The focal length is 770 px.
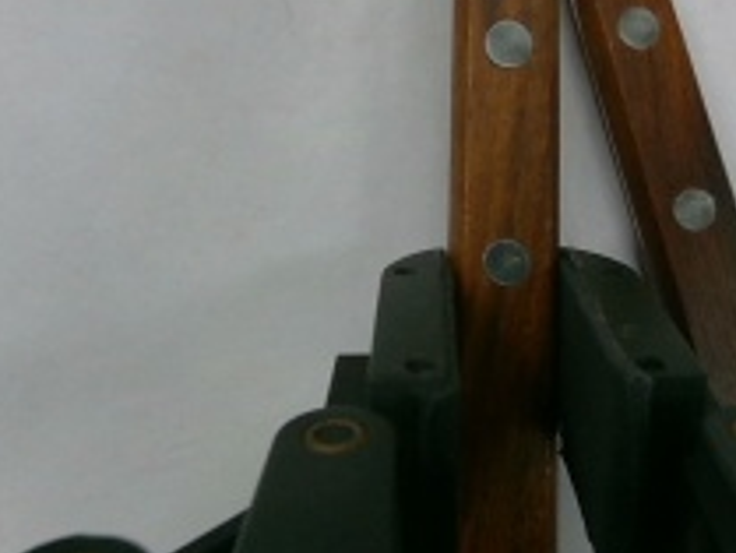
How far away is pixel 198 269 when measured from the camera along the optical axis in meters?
0.120

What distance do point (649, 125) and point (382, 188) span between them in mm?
40

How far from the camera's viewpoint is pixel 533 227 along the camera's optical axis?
0.275 ft

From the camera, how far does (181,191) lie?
120 millimetres

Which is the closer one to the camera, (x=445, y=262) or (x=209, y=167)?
(x=445, y=262)

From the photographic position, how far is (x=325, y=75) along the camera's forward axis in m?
0.117

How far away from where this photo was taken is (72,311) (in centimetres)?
12.2

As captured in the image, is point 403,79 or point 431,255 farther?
point 403,79

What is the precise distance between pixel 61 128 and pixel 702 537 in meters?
0.105

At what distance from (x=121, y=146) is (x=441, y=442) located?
7.6cm

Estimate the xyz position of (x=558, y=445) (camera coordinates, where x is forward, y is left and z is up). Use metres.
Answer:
(0.089, -0.023, -0.020)

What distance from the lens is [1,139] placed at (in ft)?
0.399

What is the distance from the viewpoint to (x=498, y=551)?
8.9 centimetres

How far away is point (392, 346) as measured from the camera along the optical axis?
7.5cm

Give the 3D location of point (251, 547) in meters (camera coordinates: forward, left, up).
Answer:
(0.055, 0.008, -0.019)

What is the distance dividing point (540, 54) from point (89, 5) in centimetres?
7.4

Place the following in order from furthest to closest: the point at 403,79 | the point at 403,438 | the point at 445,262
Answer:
the point at 403,79 > the point at 445,262 > the point at 403,438

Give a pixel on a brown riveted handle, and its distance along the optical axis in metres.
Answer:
[505,276], 0.085 metres
